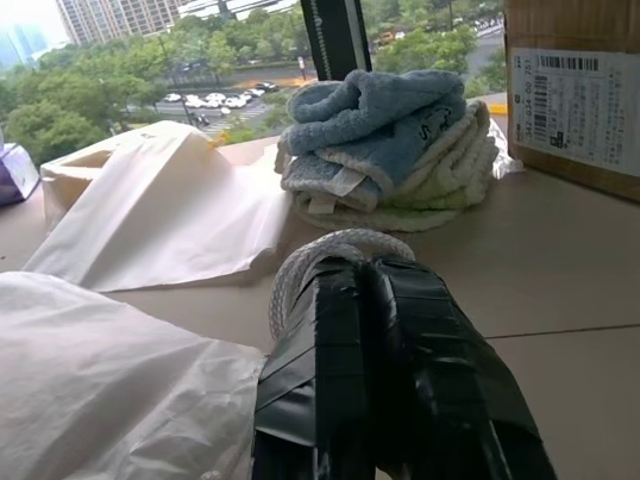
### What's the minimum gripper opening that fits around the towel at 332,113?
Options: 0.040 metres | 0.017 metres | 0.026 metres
0.040 metres

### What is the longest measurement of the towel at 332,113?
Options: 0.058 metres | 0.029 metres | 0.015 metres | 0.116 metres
0.116 metres

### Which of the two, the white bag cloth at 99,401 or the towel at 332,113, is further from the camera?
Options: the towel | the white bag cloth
the towel

